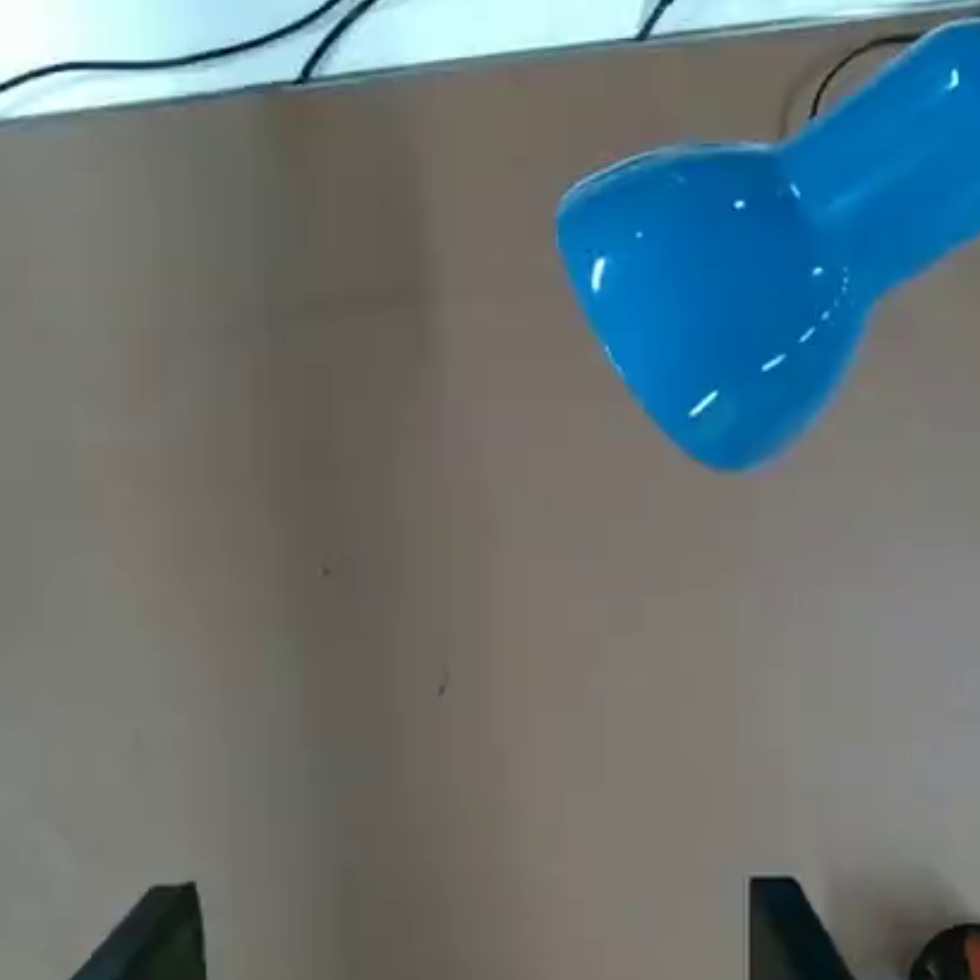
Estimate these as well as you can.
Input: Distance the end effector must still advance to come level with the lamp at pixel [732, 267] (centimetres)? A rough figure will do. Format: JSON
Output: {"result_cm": 12}
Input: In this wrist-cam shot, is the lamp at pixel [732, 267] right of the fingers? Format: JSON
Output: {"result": true}
